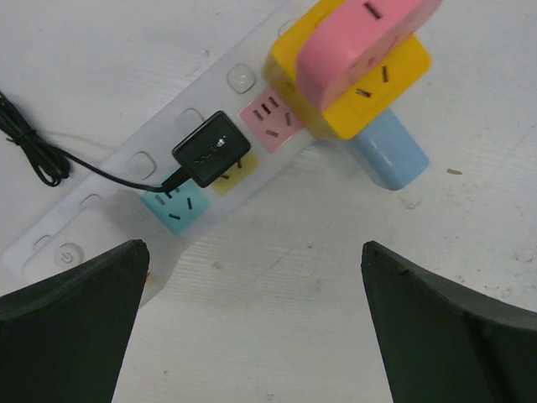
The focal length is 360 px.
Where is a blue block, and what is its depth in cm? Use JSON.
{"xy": [391, 151], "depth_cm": 19.6}
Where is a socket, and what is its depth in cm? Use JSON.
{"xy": [271, 119], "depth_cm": 23.4}
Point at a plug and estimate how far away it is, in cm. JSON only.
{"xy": [211, 149], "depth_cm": 18.6}
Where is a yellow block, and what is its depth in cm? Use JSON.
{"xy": [391, 92], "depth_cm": 17.8}
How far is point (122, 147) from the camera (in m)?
0.236
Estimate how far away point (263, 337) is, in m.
0.290
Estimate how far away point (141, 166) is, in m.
0.233
